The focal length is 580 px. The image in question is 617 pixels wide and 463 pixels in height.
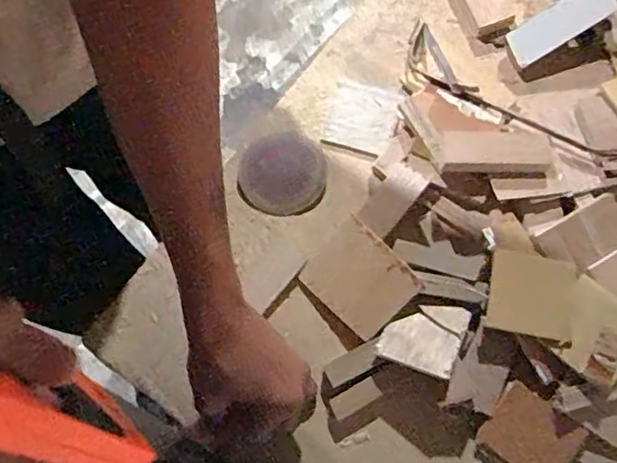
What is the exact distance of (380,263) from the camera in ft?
1.67

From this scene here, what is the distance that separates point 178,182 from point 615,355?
37.4 cm

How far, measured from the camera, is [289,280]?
53.2 centimetres

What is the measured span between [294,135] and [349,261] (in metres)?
0.14

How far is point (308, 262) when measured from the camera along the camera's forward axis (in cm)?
53.3

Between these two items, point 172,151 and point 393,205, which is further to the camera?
point 393,205

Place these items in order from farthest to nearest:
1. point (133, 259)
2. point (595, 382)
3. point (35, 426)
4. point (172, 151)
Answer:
point (133, 259) > point (595, 382) > point (172, 151) > point (35, 426)

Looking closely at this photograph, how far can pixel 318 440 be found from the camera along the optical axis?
0.49m

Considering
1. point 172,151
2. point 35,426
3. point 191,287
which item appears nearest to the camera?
point 35,426

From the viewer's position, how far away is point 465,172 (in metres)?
0.51

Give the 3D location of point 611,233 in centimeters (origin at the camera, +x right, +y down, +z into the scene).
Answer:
(27.3, 0.2, 51.4)

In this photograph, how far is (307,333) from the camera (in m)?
0.53

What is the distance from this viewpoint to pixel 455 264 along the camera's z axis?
512mm

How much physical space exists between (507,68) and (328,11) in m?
1.07

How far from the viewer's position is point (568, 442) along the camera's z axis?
0.47m

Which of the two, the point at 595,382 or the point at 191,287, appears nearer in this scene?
the point at 191,287

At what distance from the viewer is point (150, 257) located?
21.29 inches

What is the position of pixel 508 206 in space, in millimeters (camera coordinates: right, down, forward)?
(185, -23, 531)

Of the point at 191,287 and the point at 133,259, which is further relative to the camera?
the point at 133,259

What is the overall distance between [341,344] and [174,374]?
5.96 inches

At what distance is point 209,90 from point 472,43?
13.84 inches

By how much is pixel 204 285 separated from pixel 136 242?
0.17 m

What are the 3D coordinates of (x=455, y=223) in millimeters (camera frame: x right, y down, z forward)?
(135, -8, 529)
